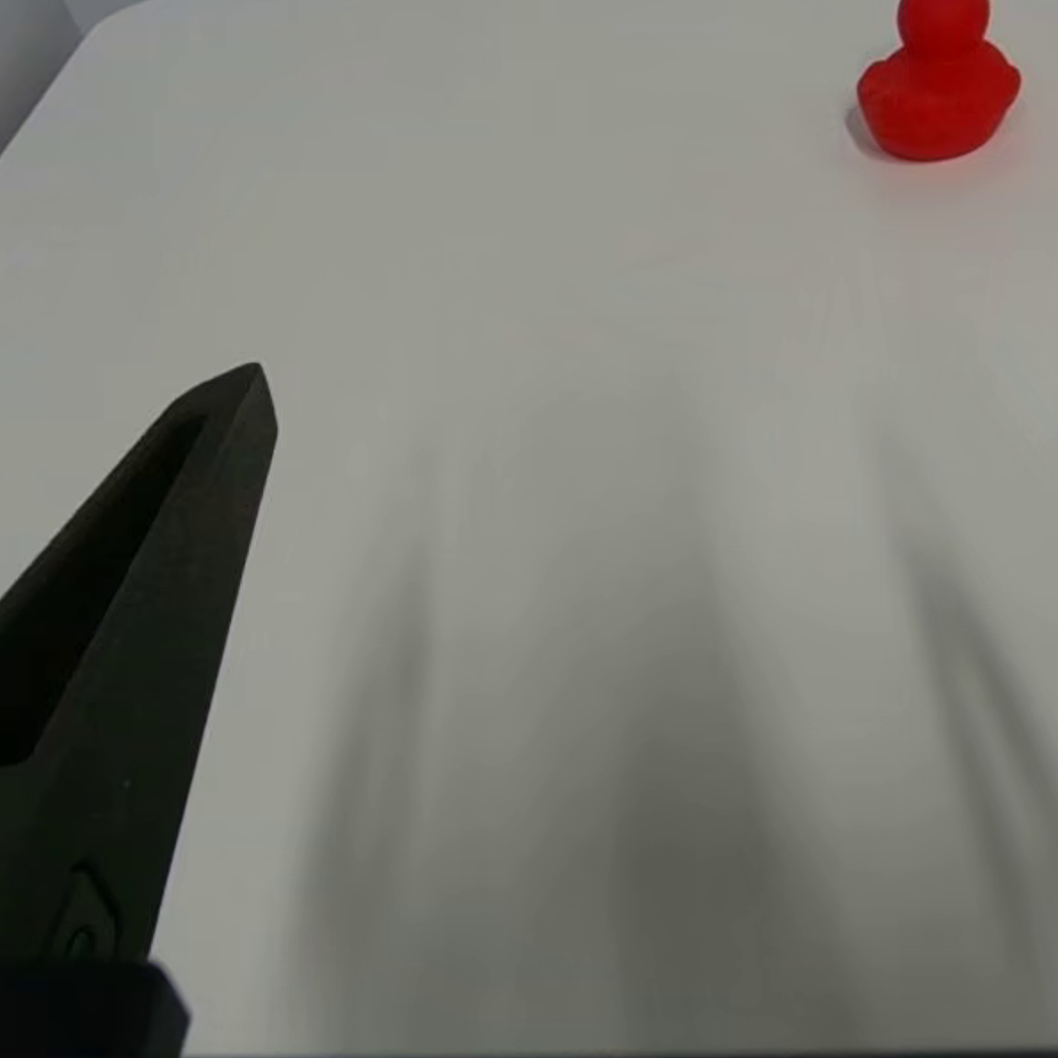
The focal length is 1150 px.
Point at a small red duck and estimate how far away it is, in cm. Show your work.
Location: (943, 86)
Edges: (901, 48), (1010, 105)
Apparent span = sqrt((1010 - 901)^2 + (105 - 48)^2) = 123 px
Real span: about 3.4 cm
Depth = focal length * real span / apparent span = 1150 * 3.4 / 123 = 31.8 cm
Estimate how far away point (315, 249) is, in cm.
36.3
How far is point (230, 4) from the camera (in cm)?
56.3
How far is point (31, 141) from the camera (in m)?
0.48
